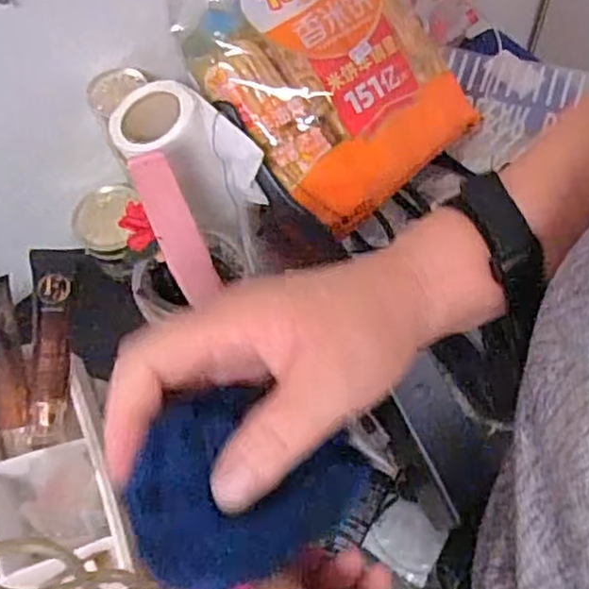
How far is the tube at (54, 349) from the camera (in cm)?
44.0
